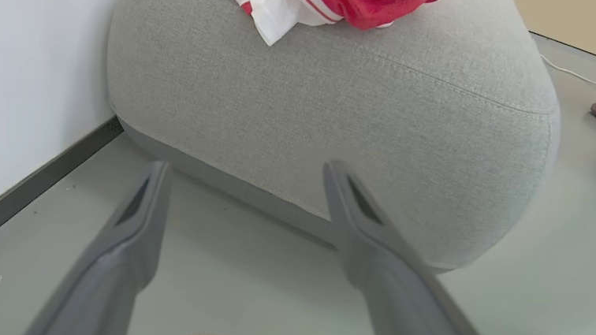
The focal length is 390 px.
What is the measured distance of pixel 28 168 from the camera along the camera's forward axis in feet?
1.61

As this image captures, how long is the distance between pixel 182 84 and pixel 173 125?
69 mm

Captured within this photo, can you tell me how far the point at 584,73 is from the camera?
1.56m

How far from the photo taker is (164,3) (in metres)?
0.42

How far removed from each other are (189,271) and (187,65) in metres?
0.27

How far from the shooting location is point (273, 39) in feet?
1.23

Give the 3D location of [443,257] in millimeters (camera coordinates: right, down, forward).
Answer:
(169, 105, 494)

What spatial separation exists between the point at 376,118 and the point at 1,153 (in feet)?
1.46

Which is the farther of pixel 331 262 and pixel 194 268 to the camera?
pixel 331 262

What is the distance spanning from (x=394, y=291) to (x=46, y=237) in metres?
0.53

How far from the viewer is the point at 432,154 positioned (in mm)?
414

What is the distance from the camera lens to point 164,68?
17.68 inches

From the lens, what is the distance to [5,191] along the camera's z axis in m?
0.47

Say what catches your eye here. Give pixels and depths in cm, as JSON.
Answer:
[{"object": "seat", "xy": [351, 106], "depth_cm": 41.1}]

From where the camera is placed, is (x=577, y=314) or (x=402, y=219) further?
(x=577, y=314)

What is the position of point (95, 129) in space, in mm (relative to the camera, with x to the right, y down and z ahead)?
(-325, -58, 589)

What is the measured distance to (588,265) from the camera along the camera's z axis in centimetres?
75.5

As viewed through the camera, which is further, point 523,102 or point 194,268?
point 194,268
